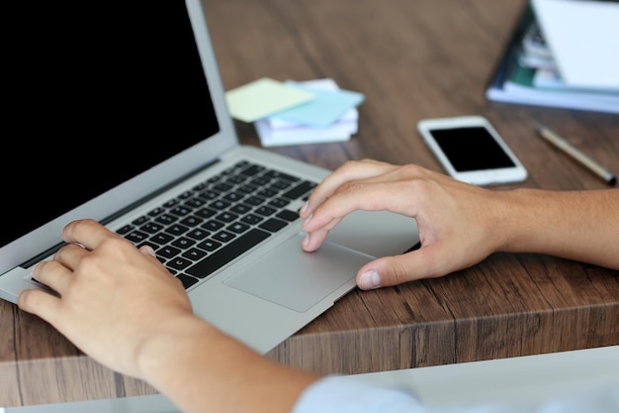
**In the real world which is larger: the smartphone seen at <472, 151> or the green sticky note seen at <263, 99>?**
the smartphone

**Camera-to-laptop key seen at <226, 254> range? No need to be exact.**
4 feet

